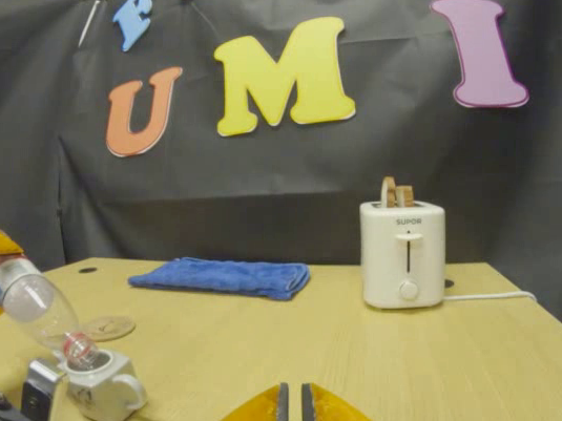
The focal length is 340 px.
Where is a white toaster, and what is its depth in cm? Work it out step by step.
Location: (402, 254)
Edge pixels: (361, 255), (443, 255)
Apparent span = 443 − 361 = 82 px
Real span ≈ 11.7 cm
Distance = focal length × real span / apparent span = 340 × 11.7 / 82 = 48.5 cm
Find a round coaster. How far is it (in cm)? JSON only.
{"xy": [108, 328], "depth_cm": 41.3}
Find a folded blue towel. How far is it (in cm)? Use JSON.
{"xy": [221, 277], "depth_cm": 60.5}
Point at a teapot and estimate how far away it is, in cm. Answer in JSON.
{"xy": [108, 379], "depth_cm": 20.6}
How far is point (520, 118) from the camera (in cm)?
50.2
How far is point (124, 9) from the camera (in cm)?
87.7
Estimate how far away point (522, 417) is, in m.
0.190
